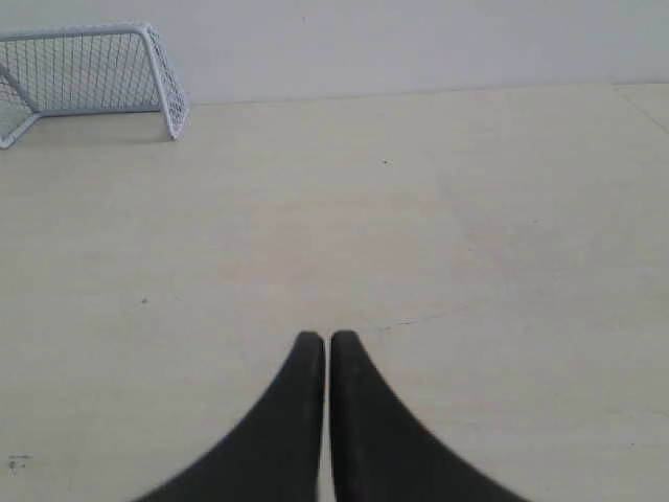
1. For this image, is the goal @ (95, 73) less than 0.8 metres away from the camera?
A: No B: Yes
B
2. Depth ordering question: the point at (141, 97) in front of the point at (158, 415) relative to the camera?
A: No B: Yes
A
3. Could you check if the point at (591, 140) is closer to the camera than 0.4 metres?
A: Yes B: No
B
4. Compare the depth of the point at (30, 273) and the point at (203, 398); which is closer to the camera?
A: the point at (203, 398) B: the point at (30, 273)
A
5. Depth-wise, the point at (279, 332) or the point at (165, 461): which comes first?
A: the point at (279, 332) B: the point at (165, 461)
B
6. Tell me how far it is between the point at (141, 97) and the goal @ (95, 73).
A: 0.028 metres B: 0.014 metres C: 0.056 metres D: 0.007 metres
C
